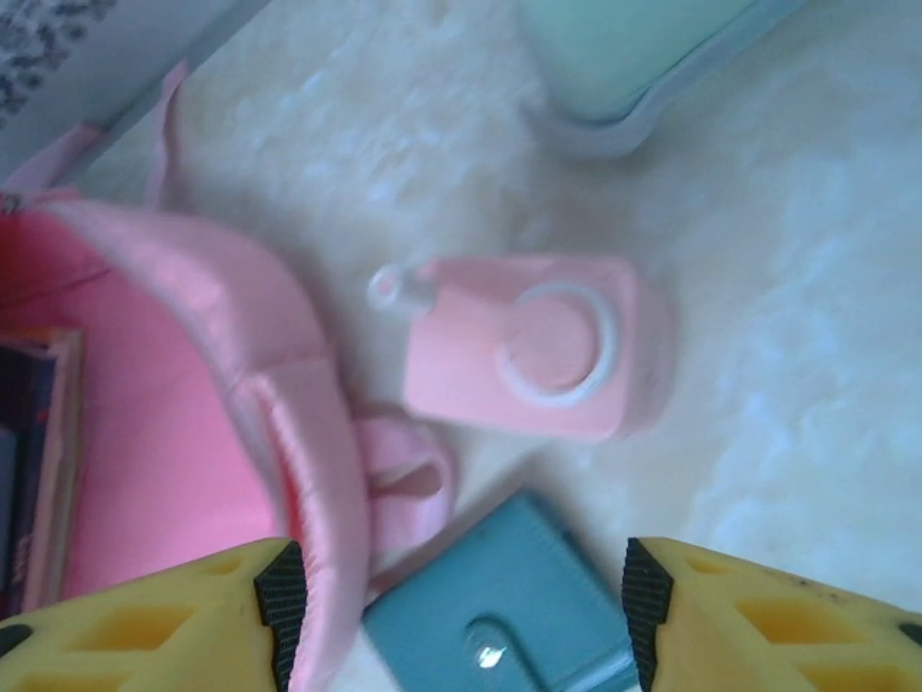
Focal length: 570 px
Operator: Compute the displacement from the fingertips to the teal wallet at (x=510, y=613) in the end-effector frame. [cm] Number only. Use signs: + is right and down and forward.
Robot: [1.9, 11.3, 8.4]
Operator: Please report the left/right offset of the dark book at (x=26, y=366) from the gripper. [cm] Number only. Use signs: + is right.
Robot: -26.0
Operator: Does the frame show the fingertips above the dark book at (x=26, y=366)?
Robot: no
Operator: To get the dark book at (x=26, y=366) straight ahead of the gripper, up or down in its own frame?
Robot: down
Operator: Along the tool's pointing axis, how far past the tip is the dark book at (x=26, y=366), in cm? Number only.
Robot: 23.1
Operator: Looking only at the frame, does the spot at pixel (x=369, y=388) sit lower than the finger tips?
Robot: no
